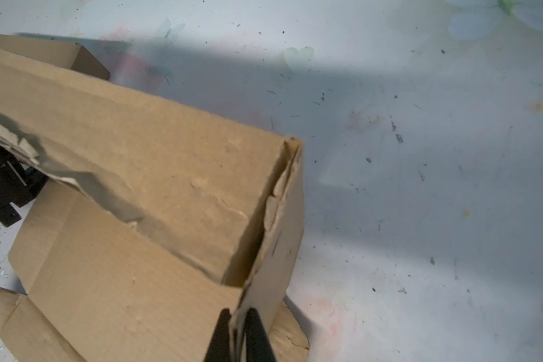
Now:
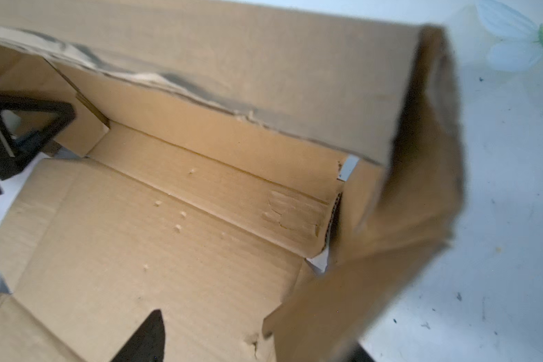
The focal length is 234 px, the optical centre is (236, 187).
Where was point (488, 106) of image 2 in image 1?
[450, 75]
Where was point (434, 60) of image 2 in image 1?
moved
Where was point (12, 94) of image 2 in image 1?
moved
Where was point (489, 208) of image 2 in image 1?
[454, 174]
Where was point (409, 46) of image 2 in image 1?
moved
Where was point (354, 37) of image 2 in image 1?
moved
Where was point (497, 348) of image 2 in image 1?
[467, 307]
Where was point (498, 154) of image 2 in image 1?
[461, 121]
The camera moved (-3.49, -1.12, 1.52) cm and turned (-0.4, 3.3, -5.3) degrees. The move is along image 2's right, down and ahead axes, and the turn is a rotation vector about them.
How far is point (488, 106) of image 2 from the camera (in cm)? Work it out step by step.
In image 1: (450, 75)
Lens distortion: small, but non-square pixels can throw off triangulation
Depth ≈ 21.1 cm
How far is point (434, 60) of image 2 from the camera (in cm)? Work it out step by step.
In image 1: it moved, so can't triangulate
Depth ≈ 6.1 cm
